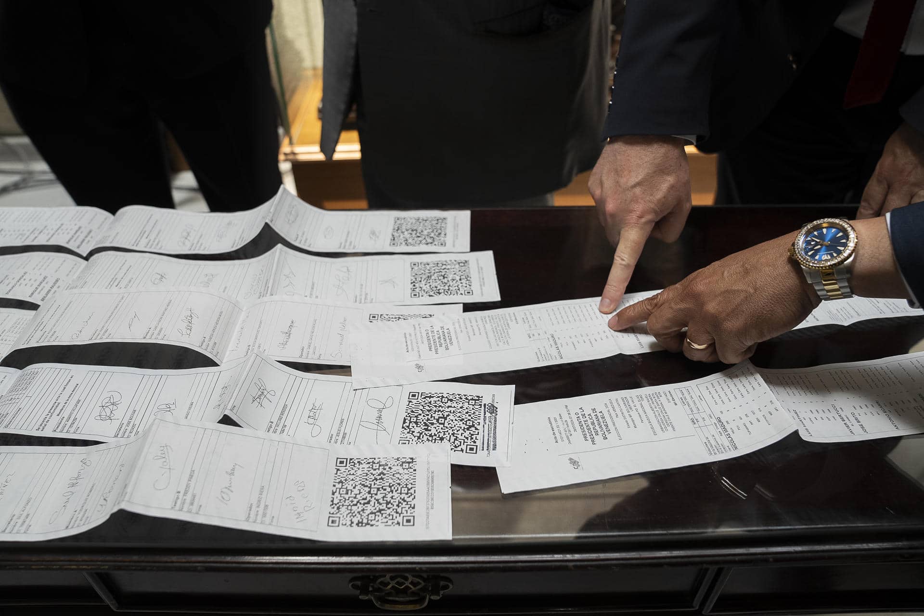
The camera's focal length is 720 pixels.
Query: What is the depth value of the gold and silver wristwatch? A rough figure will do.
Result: 49 cm
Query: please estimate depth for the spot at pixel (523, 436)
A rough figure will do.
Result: 53 cm
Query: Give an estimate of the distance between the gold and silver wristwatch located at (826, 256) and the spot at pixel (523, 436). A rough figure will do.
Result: 24 cm
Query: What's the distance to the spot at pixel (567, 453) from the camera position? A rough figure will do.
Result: 52 cm
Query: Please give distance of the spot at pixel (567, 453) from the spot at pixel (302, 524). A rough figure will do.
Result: 19 cm
